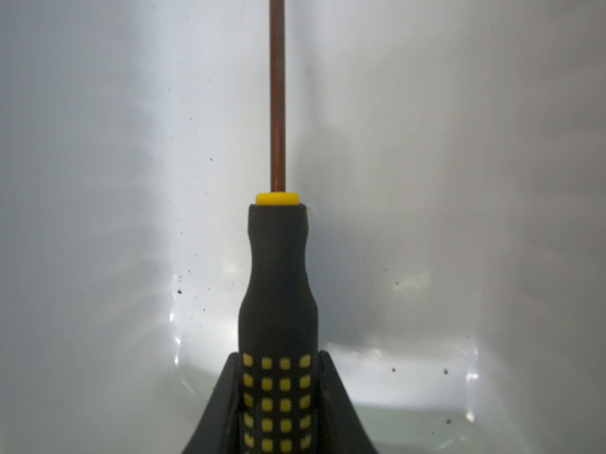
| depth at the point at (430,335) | 11cm. |
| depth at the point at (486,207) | 9cm. |
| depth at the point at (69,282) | 8cm. |
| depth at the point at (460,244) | 10cm. |
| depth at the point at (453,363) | 11cm. |
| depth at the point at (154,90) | 10cm. |
